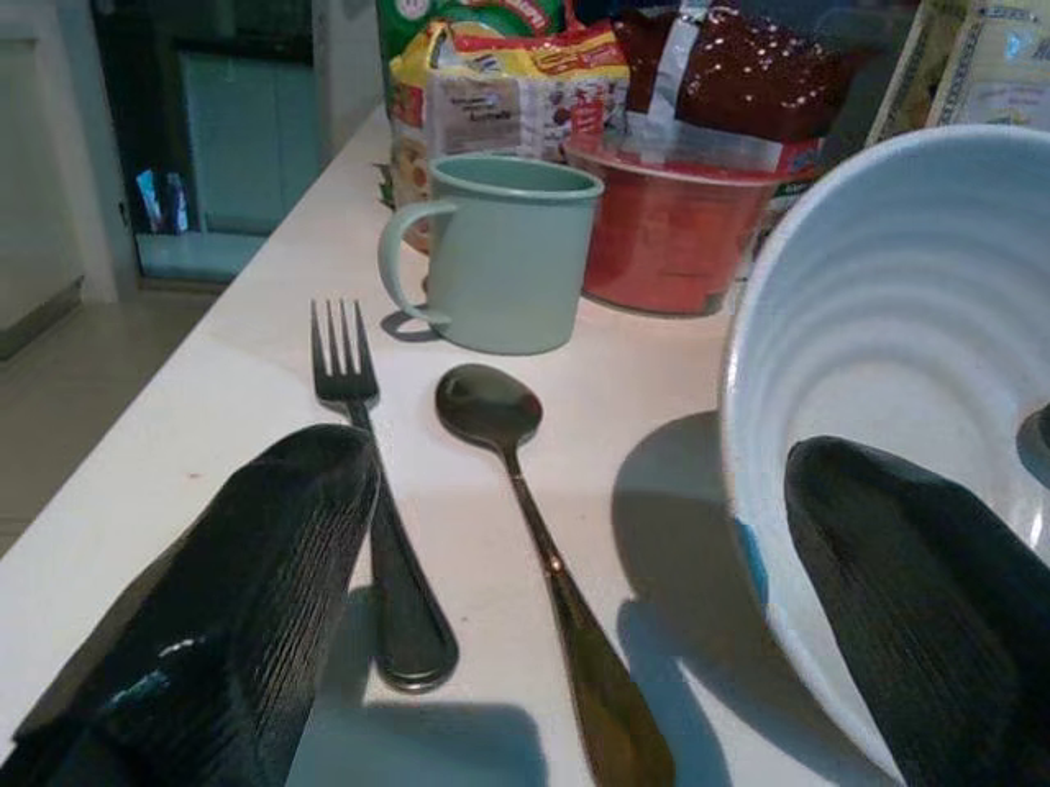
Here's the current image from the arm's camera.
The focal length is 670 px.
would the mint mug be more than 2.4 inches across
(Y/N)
Y.
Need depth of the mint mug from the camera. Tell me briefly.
From the viewpoint of this photo, the mint mug is 11.5 inches away.
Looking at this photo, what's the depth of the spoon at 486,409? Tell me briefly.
From the viewpoint of this photo, the spoon at 486,409 is 10.7 inches away.
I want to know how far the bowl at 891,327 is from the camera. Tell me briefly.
Along the camera's viewing axis, the bowl at 891,327 is 7.7 inches out.
